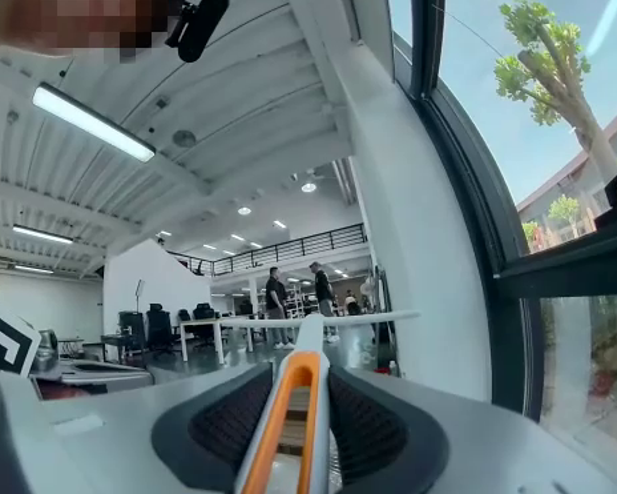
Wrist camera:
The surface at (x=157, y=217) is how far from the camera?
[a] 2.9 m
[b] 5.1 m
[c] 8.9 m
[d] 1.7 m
a
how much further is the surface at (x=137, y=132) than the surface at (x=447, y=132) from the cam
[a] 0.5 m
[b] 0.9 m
b
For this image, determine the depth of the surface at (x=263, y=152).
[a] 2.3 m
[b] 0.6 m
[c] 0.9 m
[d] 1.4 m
a
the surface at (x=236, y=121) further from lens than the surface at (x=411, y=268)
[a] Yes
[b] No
a
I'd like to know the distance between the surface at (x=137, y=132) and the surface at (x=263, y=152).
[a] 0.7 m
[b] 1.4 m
b
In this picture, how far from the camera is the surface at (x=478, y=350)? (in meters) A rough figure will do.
0.5 m.
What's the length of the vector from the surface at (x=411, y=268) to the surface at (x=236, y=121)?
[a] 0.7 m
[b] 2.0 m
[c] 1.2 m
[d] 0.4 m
b
